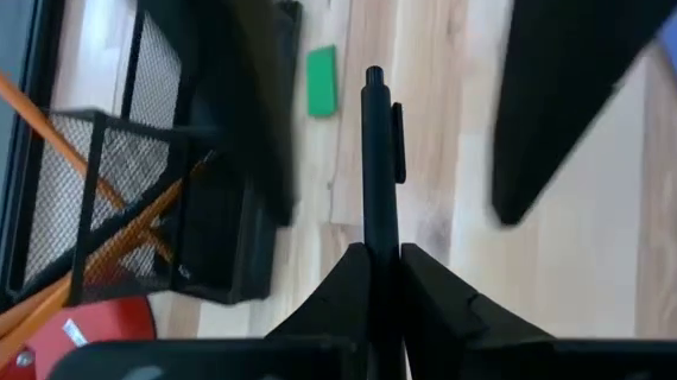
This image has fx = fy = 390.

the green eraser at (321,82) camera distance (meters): 0.255
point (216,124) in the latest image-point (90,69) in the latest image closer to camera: point (216,124) in the latest image
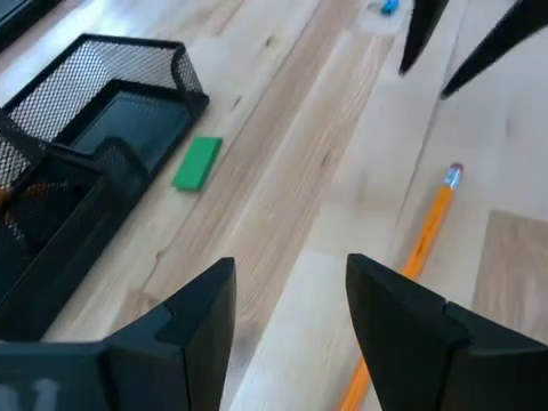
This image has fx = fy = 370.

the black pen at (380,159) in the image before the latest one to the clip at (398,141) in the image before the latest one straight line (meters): 0.010
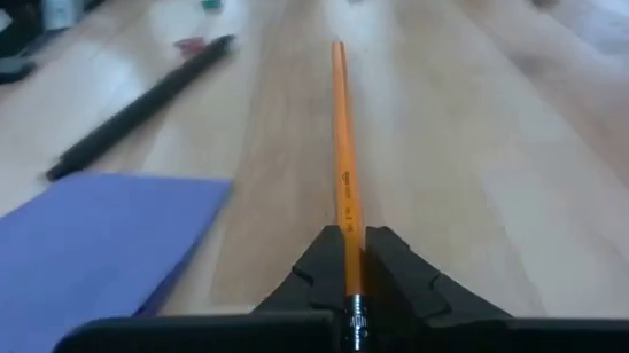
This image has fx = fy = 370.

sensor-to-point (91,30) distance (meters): 0.299
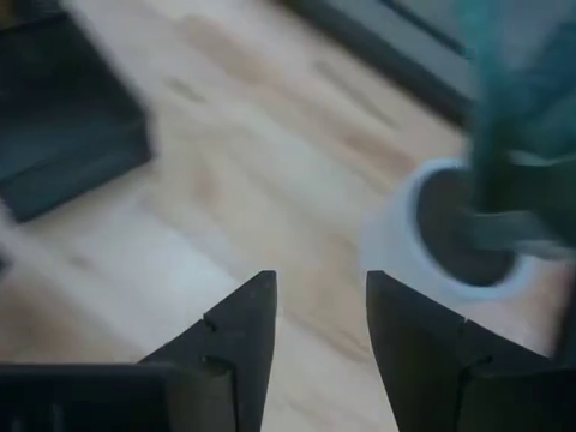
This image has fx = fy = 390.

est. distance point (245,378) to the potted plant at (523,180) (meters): 0.130
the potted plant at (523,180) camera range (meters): 0.145
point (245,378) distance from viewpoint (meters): 0.066
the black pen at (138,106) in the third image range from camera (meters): 0.186
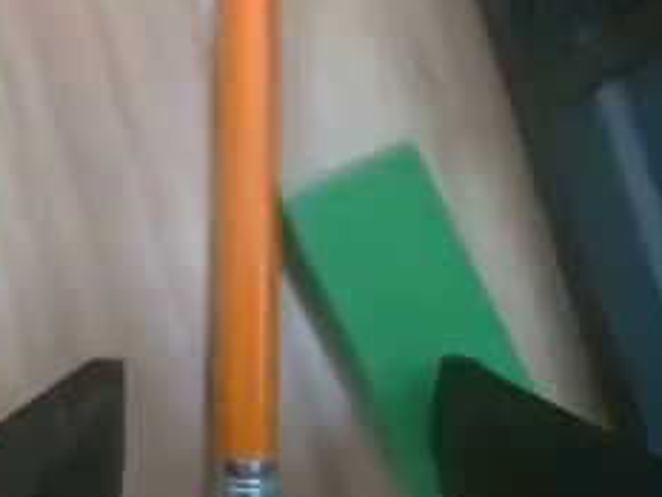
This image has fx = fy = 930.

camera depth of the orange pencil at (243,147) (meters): 0.116
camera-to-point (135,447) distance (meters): 0.110
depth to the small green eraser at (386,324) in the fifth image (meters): 0.116
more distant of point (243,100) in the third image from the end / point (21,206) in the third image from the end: point (243,100) in the third image from the end
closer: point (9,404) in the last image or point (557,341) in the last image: point (9,404) in the last image
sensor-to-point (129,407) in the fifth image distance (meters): 0.111
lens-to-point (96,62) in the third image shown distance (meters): 0.244
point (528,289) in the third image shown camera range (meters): 0.091
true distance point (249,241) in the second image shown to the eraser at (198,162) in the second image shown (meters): 0.071
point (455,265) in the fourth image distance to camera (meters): 0.236
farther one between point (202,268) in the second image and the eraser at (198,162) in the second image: eraser at (198,162) in the second image
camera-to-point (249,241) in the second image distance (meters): 0.217
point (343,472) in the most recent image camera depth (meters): 0.117
